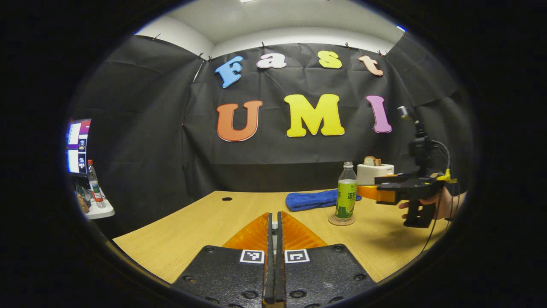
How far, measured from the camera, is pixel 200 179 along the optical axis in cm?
78.4

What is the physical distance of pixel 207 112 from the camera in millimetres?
807

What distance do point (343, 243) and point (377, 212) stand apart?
0.22 meters

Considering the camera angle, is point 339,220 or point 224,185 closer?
point 339,220

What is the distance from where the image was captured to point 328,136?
2.268 ft

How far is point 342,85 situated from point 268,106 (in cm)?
51.8

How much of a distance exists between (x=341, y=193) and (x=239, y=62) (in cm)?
119.0

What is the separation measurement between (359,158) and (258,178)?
1.911ft

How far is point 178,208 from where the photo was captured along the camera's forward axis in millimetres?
665

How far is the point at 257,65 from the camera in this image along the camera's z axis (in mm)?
805

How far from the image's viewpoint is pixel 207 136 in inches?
30.91

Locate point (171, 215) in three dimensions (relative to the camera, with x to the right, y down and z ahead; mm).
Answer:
(-365, 242, 343)

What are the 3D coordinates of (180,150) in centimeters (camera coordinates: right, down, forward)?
(-61.3, -4.3, 75.9)

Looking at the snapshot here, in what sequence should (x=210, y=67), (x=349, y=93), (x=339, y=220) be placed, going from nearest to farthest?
(x=339, y=220) → (x=349, y=93) → (x=210, y=67)

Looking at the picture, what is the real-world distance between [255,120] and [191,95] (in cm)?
60.5

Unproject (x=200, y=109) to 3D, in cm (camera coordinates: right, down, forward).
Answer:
(-50.6, -37.0, 80.5)

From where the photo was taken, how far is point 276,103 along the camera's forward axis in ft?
2.48

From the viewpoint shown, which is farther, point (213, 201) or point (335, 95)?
point (335, 95)

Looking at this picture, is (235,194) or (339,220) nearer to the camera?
(339,220)

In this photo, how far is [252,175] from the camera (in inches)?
28.92

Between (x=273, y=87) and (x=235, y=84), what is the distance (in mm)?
285

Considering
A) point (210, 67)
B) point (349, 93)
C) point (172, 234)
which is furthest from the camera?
point (210, 67)

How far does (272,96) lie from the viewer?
76.5cm
